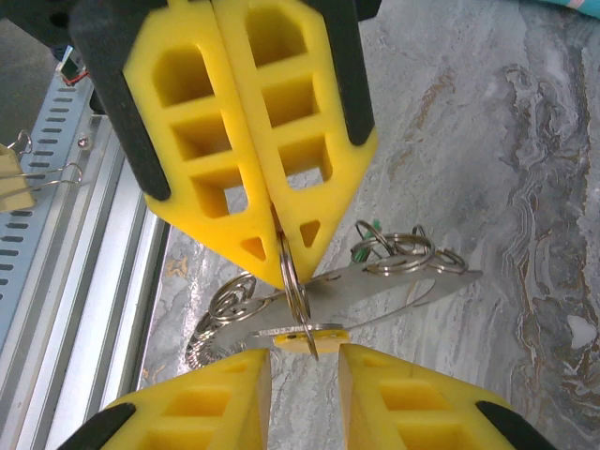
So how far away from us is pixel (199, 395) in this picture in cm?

7.2

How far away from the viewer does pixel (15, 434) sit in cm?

23.3

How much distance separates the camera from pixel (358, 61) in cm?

7.3

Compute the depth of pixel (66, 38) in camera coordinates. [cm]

9.4

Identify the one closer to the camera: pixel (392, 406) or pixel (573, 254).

pixel (392, 406)

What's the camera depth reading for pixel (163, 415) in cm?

6.2

